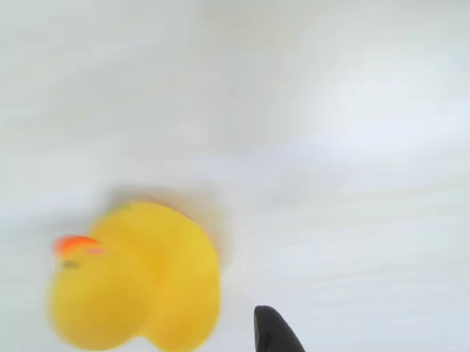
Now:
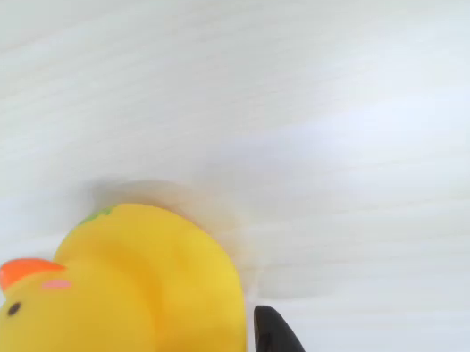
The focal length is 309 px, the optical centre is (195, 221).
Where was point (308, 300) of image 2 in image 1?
[271, 297]
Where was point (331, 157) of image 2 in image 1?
[287, 183]
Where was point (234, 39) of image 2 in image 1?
[212, 89]
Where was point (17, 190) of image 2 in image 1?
[30, 204]
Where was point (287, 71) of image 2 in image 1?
[253, 115]
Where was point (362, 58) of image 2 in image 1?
[310, 108]
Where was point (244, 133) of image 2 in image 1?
[220, 162]
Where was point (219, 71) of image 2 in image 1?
[200, 113]
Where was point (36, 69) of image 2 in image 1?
[49, 105]
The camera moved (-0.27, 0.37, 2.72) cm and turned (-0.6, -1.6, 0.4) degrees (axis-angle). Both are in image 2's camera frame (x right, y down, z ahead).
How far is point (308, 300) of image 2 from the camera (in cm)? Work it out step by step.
Match in image 1: (271, 297)
Lens distortion: small
Corrected for the turn = (271, 297) rotated by (0.6, 1.6, -0.4) degrees = (281, 294)
Disparity in x = 281 - 308 = -27 px
Pixels from centre = 281 - 195 = 86 px
Depth = (focal length * move right - pixels from centre * move ahead) / disparity = (309 * (-0.27) - 86 * 2.72) / (-27) = (-83.43 - 233.92) / (-27) = -317.35 / (-27) = 11.8 cm
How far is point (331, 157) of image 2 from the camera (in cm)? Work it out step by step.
Match in image 1: (287, 183)
Lens distortion: small
Corrected for the turn = (287, 183) rotated by (0.6, 1.6, -0.4) degrees = (296, 179)
Disparity in x = 296 - 331 = -35 px
Pixels from centre = 296 - 195 = 101 px
Depth = (focal length * move right - pixels from centre * move ahead) / disparity = (309 * (-0.27) - 101 * 2.72) / (-35) = (-83.43 - 274.72) / (-35) = -358.15 / (-35) = 10.2 cm
